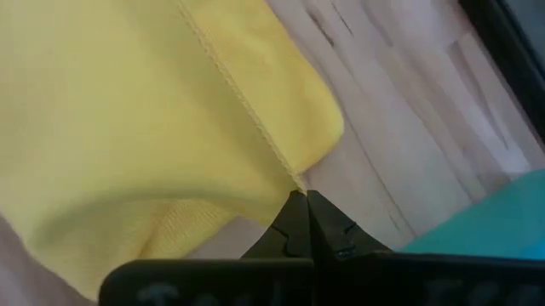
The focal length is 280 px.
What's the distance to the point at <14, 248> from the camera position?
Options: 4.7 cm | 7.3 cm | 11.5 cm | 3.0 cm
11.5 cm

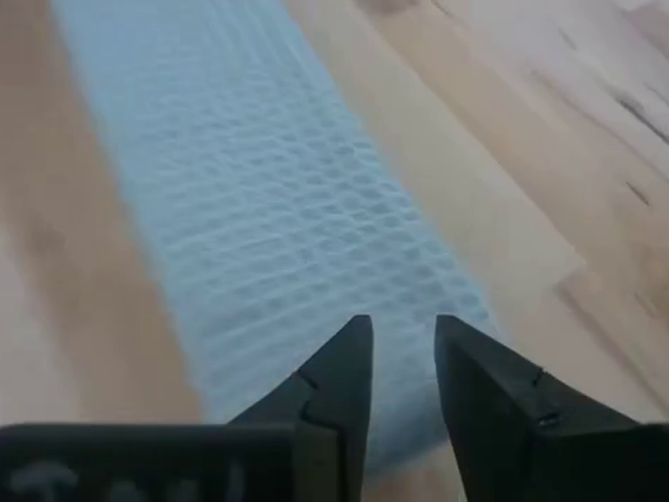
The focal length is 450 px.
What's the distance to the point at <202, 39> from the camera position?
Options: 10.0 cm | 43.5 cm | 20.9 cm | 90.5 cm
20.9 cm

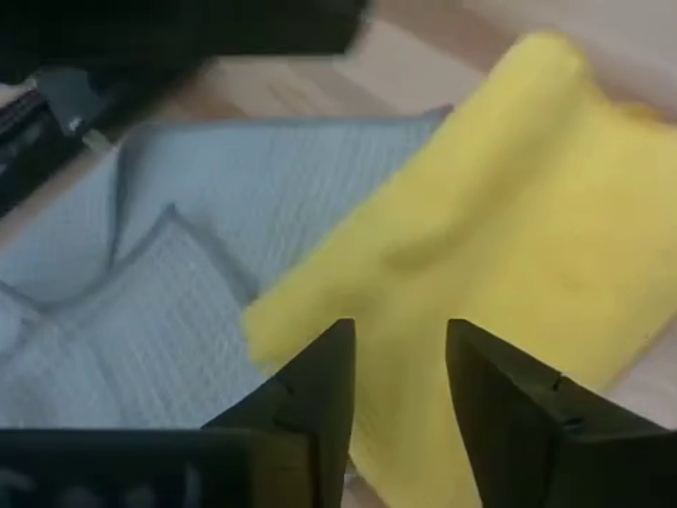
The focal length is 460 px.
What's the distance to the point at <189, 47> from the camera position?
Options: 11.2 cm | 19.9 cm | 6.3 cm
11.2 cm

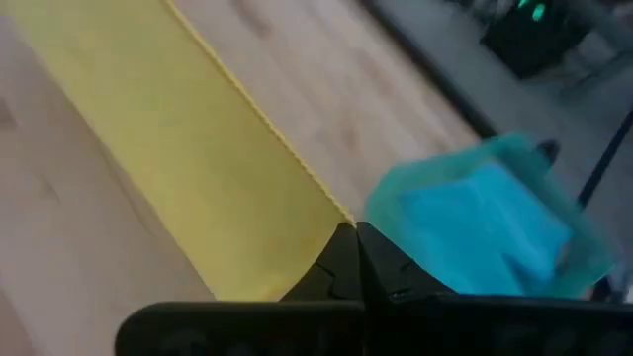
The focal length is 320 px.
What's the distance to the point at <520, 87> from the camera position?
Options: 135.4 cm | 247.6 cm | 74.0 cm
247.6 cm

